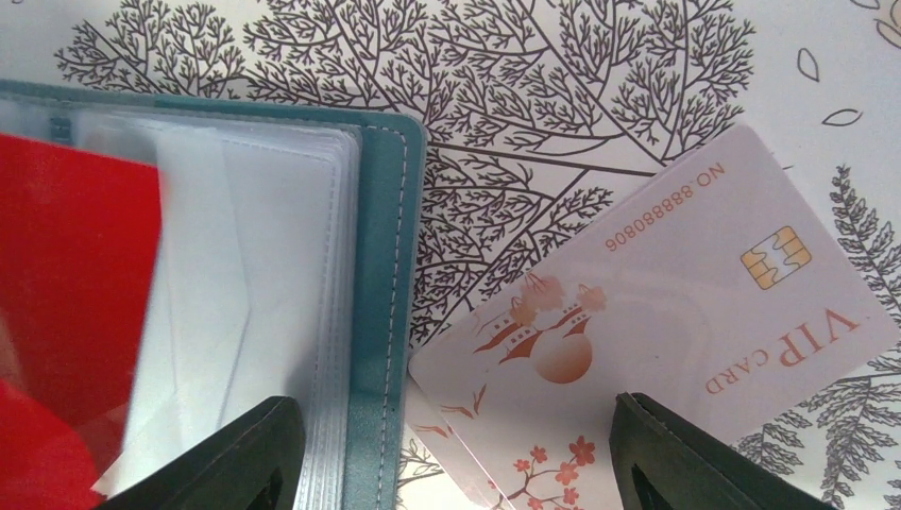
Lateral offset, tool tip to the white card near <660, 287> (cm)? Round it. Right 4 centimeters
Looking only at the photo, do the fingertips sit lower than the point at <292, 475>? No
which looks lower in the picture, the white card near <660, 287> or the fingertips The fingertips
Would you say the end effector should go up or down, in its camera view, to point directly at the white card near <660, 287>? Up
